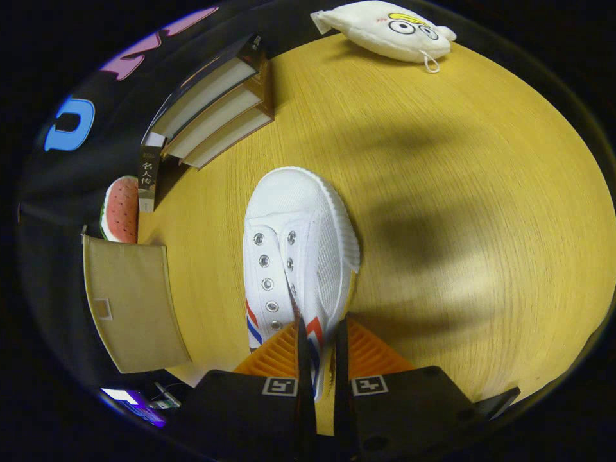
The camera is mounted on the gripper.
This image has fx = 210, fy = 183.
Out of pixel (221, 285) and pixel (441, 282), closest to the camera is pixel (441, 282).
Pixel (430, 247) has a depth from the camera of 5.6 in.
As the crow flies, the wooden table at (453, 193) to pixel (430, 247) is 2.1 in.
